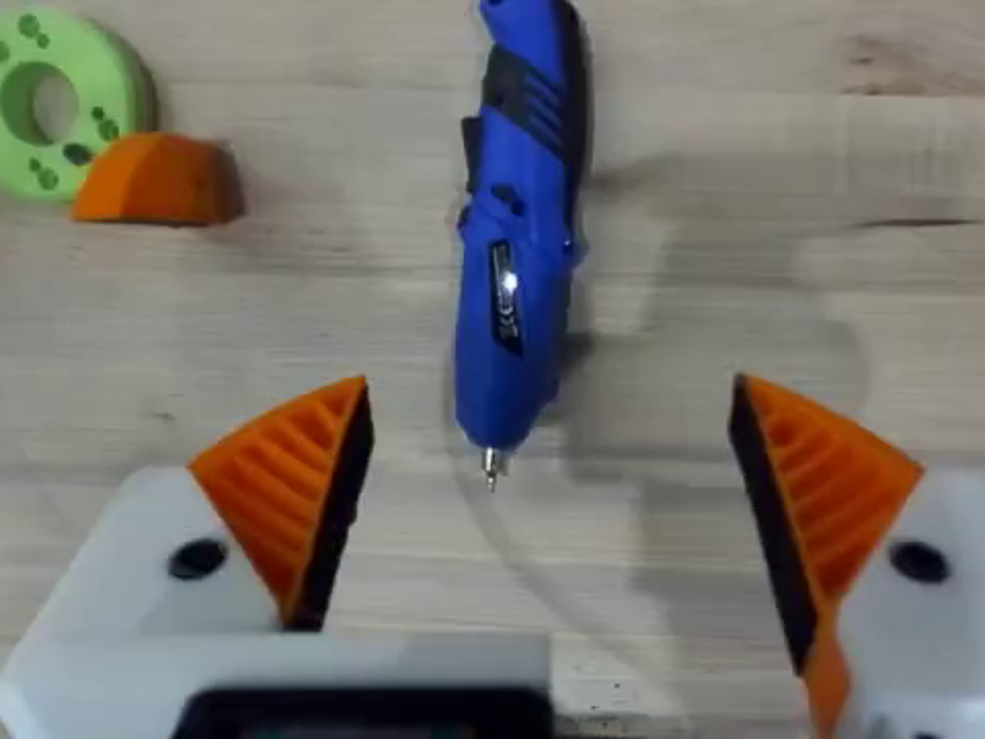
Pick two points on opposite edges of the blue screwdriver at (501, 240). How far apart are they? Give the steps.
Real size ≈ 5.3 cm
Endpoints: (459, 239), (578, 244)
Size in pixels = √((578 − 459)² + (244 − 239)²) = 119 px
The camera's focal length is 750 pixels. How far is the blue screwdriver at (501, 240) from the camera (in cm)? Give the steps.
Depth = focal length × real size ÷ size in pixels = 750 × 5.3 ÷ 119 = 33.4 cm
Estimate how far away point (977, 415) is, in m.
0.370
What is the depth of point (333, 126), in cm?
36.4
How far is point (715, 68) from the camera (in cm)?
35.2
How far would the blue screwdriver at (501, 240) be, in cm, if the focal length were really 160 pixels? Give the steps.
Depth = focal length × real size ÷ size in pixels = 160 × 5.3 ÷ 119 = 7.1 cm
